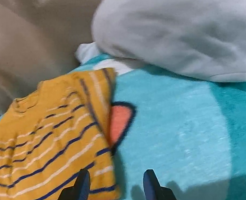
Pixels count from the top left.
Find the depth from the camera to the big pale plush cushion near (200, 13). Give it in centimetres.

Looks like 16.1 centimetres.

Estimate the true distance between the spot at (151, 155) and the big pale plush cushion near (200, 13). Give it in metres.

It comes to 0.183 metres.

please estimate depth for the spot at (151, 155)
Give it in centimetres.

About 19.5 centimetres from the camera.

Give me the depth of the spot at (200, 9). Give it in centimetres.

Its depth is about 15.8 centimetres.

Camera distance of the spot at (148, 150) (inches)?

Roughly 7.9 inches.

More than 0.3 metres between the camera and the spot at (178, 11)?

no

